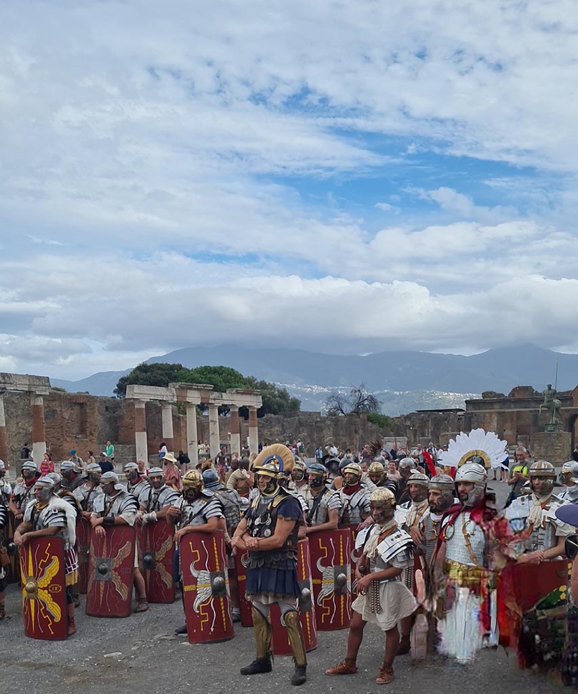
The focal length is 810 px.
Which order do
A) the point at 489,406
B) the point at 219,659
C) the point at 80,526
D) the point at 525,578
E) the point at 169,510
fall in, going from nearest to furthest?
the point at 525,578 → the point at 219,659 → the point at 169,510 → the point at 80,526 → the point at 489,406

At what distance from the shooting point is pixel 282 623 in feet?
22.2

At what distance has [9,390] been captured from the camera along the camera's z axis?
31234mm

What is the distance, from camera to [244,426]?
2335 inches

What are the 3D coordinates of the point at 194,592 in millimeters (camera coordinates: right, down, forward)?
(-911, 2375, 7840)

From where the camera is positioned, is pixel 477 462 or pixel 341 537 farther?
pixel 341 537

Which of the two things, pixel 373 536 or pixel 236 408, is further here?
pixel 236 408

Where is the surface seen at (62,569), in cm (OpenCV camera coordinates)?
(-231, 227, 828)

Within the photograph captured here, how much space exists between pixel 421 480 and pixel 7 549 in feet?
19.8

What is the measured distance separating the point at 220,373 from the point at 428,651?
68196mm

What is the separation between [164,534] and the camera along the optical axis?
9.75m

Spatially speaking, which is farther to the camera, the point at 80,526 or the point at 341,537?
the point at 80,526

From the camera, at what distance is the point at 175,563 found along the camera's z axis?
31.6 feet

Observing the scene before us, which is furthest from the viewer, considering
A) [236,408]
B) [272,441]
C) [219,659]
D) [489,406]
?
[489,406]

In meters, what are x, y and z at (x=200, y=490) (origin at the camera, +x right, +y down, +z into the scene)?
(-0.91, 1.47, 8.29)

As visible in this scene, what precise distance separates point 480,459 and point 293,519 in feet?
5.40

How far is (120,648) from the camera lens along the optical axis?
8055 mm

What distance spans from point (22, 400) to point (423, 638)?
38.8 m

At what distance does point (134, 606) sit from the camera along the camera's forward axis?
31.6 ft

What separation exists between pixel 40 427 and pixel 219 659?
2690 centimetres

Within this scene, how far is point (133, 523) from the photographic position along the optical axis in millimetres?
9078

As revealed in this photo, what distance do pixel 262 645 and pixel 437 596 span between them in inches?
59.9

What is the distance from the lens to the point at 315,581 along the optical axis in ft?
26.4
